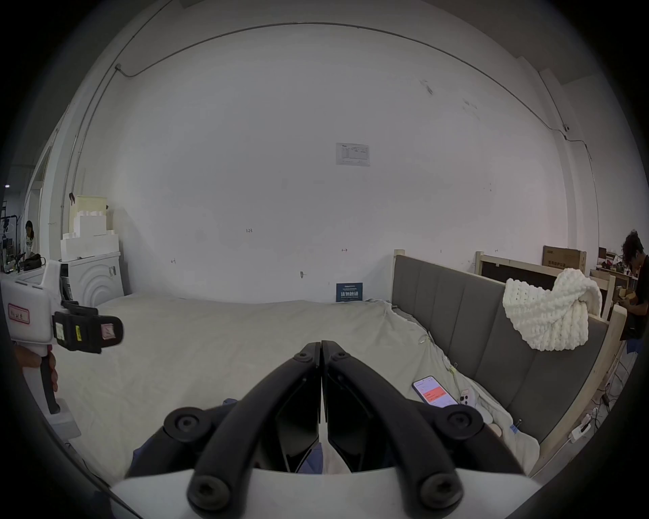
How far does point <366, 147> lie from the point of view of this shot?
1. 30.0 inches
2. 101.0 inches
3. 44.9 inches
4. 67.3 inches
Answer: 3.
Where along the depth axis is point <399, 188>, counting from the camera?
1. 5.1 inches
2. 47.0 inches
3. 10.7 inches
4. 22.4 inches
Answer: 2.
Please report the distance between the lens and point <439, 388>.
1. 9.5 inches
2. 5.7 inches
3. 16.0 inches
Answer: 3.
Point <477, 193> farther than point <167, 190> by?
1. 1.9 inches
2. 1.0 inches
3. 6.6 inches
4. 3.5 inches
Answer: 3.
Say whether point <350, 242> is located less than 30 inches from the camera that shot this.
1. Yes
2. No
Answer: 2.
